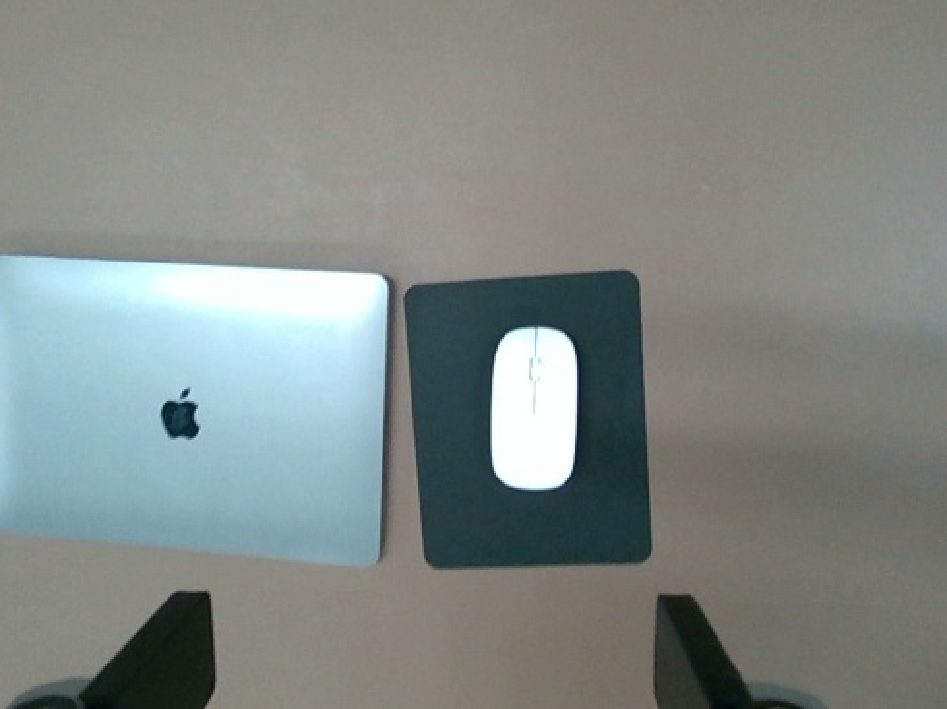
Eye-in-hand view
Operator: Hauling the white mouse at (537, 359) over to the silver laptop at (192, 407), which side of the white mouse at (537, 359) is the leading side, left or right?
(A) right (B) left
Robot: (B) left
Operator: If a sorter got both items wrong, which would it have put in the 'large' bin: the white mouse at (537, 359) or the silver laptop at (192, 407)?
(A) the white mouse (B) the silver laptop
Robot: (A) the white mouse
Operator: When the wrist drifts right in the image from above the silver laptop at (192, 407), is it going toward or away from the white mouse at (537, 359)?
(A) toward (B) away from
Robot: (A) toward
Operator: A tally swapped the sizes of the two items. Which item, the silver laptop at (192, 407) or the white mouse at (537, 359), did it record as the small one?
(A) the silver laptop (B) the white mouse
Robot: (A) the silver laptop
